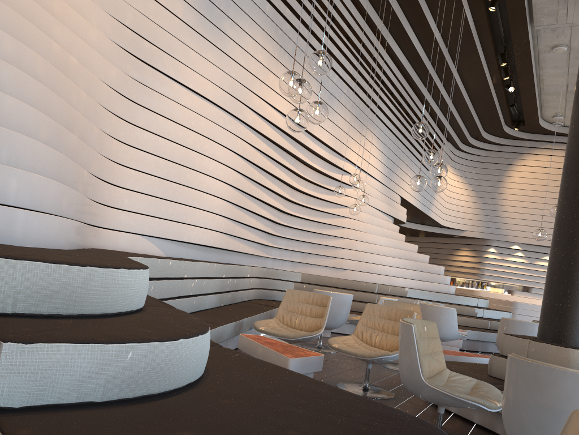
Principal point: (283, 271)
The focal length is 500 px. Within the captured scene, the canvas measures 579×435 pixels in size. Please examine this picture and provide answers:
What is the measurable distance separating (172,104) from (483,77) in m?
9.00

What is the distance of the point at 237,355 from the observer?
230 cm

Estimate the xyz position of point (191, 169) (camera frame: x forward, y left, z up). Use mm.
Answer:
(4967, 914, 1019)

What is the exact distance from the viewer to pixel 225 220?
18.7ft

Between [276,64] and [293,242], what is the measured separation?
3.14 m

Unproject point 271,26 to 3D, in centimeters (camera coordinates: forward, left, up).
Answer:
(578, 15, 283)

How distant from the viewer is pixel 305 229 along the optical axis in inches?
328

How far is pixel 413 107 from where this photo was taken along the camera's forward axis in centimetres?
1110

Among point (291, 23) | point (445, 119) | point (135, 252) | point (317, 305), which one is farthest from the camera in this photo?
point (445, 119)

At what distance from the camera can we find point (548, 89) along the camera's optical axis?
12.1 m

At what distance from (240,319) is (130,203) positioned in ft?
5.57

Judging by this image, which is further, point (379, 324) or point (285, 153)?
point (285, 153)

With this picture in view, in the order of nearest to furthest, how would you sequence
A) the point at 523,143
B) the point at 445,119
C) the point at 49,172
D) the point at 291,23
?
1. the point at 49,172
2. the point at 291,23
3. the point at 445,119
4. the point at 523,143

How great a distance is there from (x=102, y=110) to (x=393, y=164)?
24.8 feet

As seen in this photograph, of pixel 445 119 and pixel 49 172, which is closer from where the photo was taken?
pixel 49 172

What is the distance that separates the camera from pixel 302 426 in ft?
4.66

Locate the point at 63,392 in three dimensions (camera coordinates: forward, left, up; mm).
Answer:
(1268, 560, -307)

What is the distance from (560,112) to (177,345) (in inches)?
589

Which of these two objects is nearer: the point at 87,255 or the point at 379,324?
the point at 87,255

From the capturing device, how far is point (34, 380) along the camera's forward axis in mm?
1220

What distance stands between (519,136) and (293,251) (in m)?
9.99

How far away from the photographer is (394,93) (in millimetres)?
9934

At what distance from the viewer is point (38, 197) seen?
2.41 m
